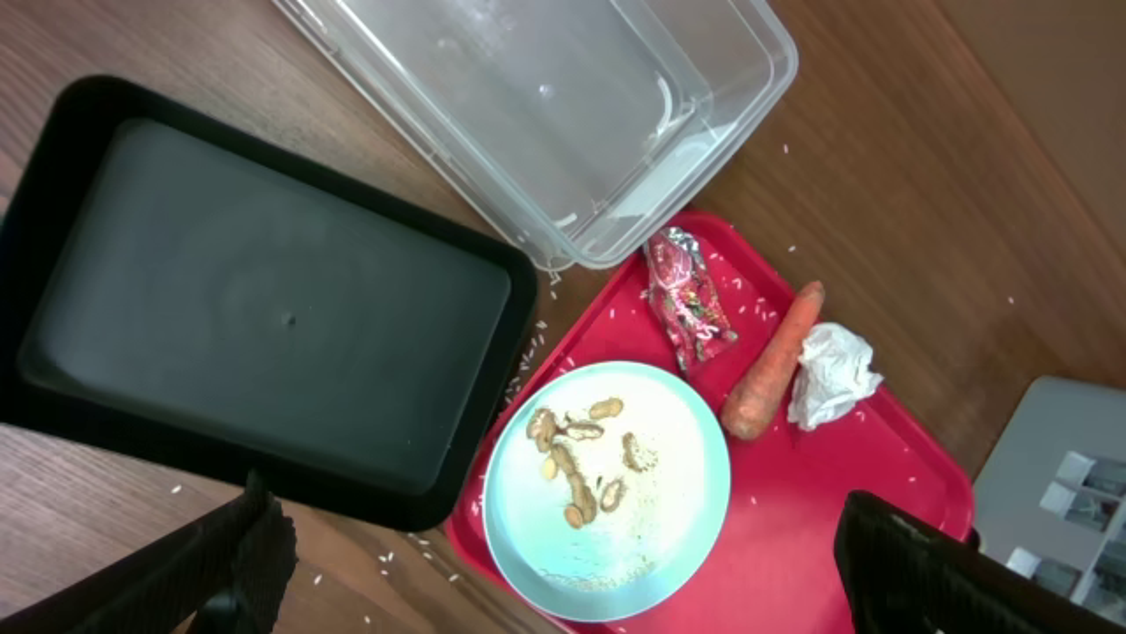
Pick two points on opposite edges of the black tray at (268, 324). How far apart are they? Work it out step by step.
Actual size ≈ 19.5 cm
Opposite edges: (190, 471), (310, 162)
Size in pixels = √((310 − 190)² + (471 − 162)²) = 331 px
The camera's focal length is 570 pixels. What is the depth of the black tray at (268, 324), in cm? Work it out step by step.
Depth = focal length × actual size / size in pixels = 570 × 19.5 / 331 = 33.6 cm
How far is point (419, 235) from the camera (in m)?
0.37
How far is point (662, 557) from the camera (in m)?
0.42
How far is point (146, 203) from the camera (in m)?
0.33
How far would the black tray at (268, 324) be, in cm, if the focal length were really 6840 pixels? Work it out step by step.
Depth = focal length × actual size / size in pixels = 6840 × 19.5 / 331 = 403.0 cm
